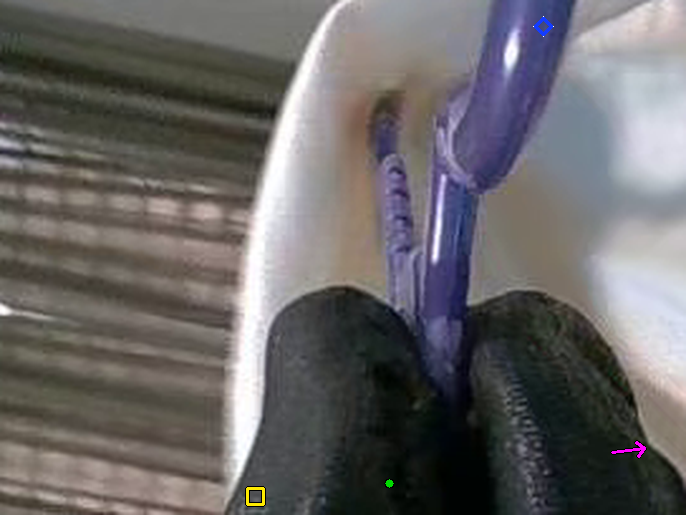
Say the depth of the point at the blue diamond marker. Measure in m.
around 0.067 meters
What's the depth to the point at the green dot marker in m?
around 0.066 meters
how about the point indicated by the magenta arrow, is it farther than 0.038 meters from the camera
yep
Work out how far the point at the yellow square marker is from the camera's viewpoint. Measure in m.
around 0.069 meters
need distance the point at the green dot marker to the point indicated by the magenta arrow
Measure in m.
around 0.018 meters
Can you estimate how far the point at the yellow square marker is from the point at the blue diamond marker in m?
around 0.036 meters
